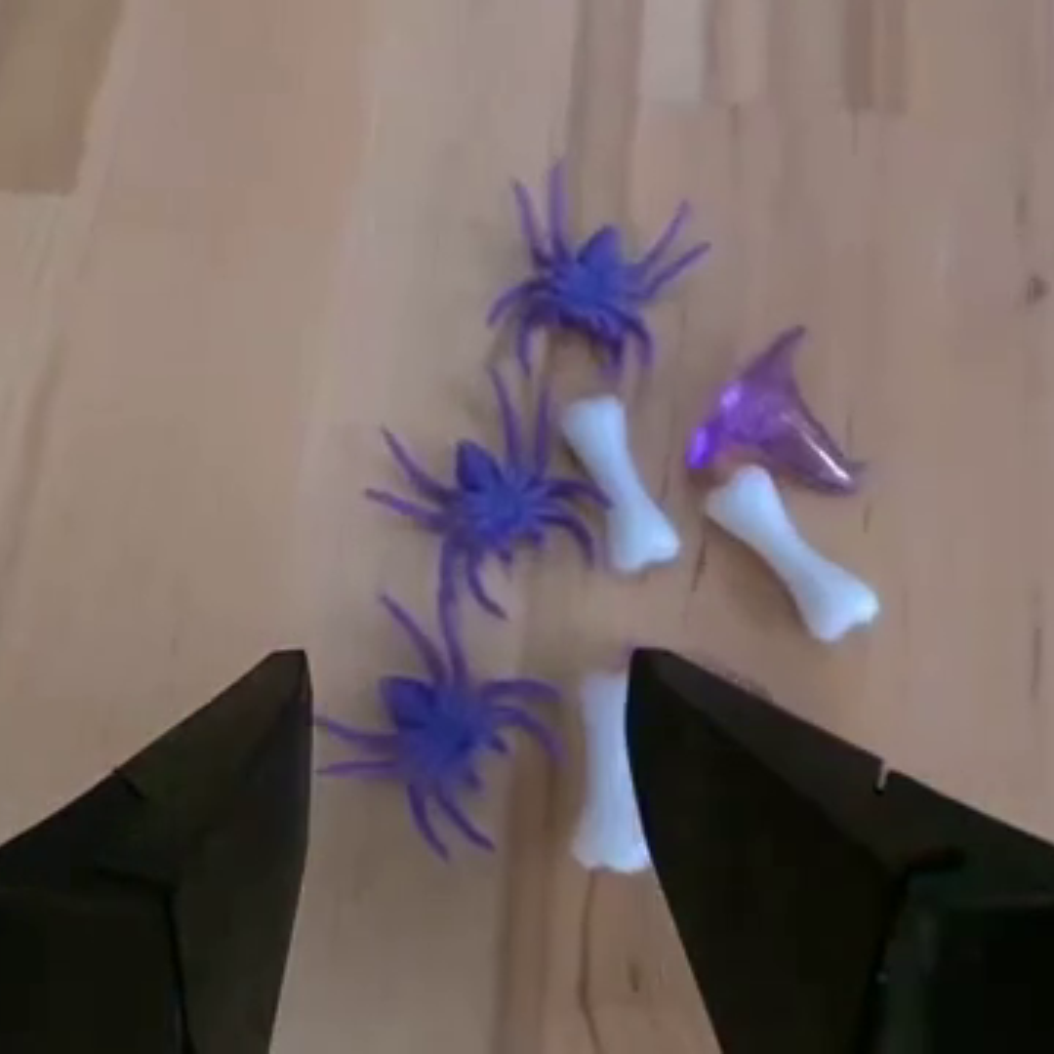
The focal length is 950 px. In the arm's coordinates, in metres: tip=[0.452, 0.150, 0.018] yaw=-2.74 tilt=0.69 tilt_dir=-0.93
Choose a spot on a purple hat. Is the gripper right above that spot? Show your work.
Purple hat: pixel (771, 431)
Spot straight below the gripper: (499, 707)
Error right in the image ≈ 0.039 m
Error up in the image ≈ 0.037 m
Image right, in the arm's axes = (cos(yaw), sin(yaw)) = (cos(-2.74), sin(-2.74)) = (-0.920, -0.391)
Image up, in the arm's axes = (-sin(yaw), cos(yaw)) = (0.391, -0.920)
Move = error right × image right + error up × image up = 0.039 × (-0.920, -0.391) + 0.037 × (0.391, -0.920) = (-0.021, -0.049) m
Goal = tip + move = (0.452, 0.150) + (-0.021, -0.049) = (0.431, 0.101) m
Length of the move = √((-0.021)² + (-0.049)²) = 0.053 m
Lined up (within 0.02 m)? 0.053 ≥ 0.02, so no
